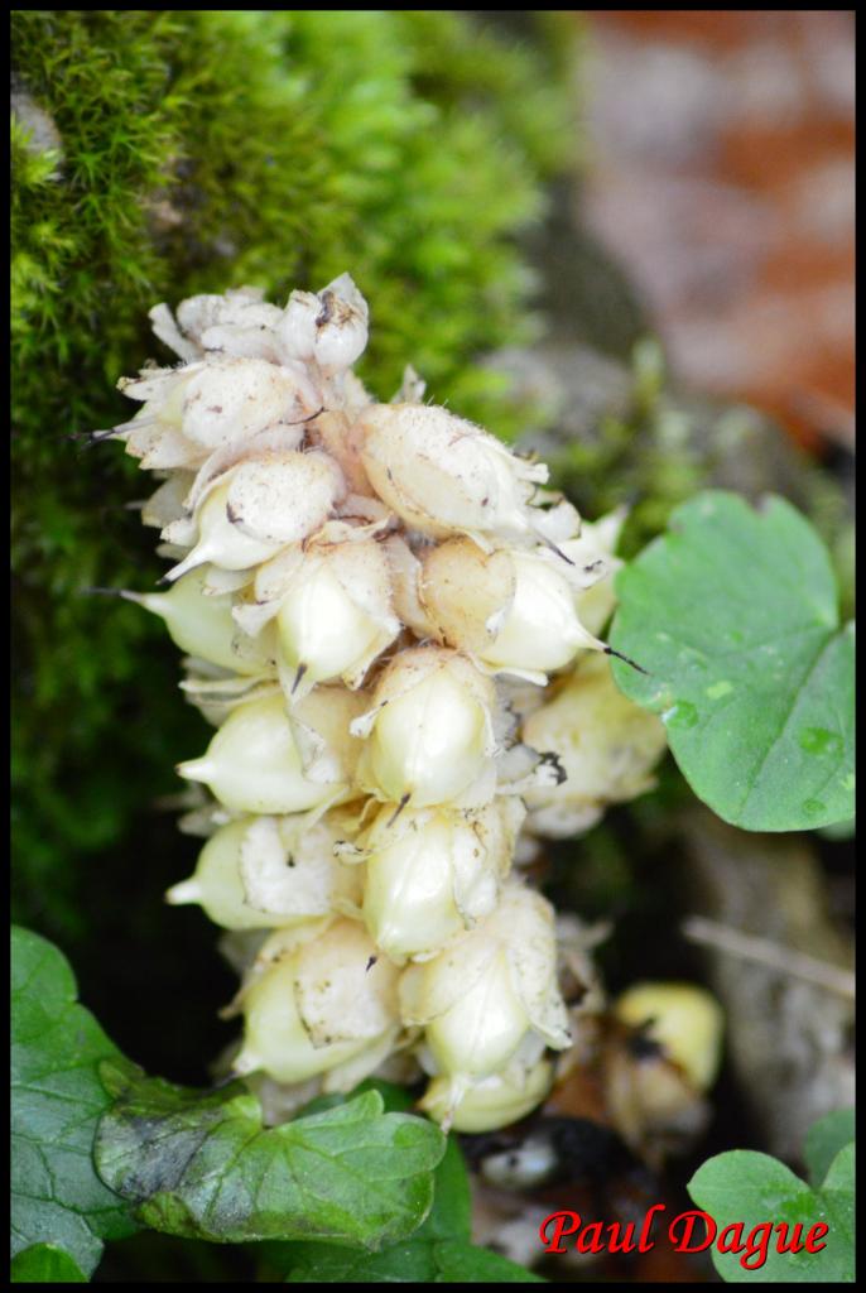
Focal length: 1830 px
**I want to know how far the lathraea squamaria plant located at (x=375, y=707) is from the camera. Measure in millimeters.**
About 136 mm

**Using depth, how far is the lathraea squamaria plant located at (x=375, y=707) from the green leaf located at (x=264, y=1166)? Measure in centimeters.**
About 3.6 cm

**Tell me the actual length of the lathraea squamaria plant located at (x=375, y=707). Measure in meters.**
About 0.066 m

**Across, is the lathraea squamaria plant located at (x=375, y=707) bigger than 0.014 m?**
Yep

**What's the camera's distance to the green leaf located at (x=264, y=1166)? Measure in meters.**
About 0.139 m

